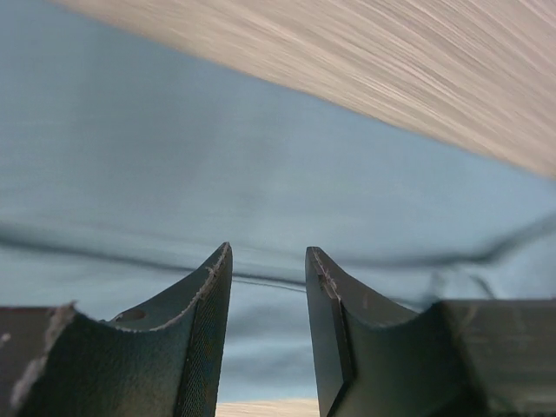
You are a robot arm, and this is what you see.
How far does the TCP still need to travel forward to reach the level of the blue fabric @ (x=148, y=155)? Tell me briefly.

It's 3.3 in.

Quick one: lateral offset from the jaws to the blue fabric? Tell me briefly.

3.1 in left, roughly.

